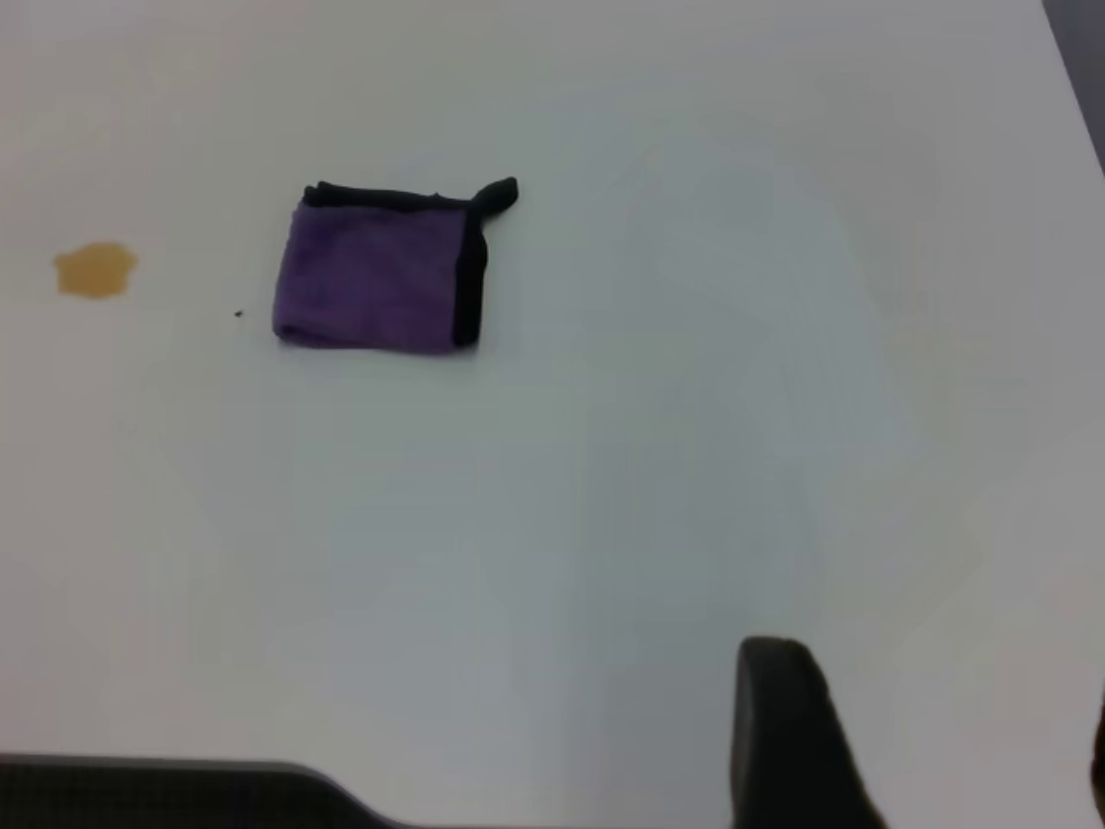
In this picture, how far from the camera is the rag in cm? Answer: About 58.2 centimetres from the camera.
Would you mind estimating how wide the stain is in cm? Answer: It's about 4.2 centimetres across.
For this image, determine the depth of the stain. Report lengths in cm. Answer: 59.7 centimetres.
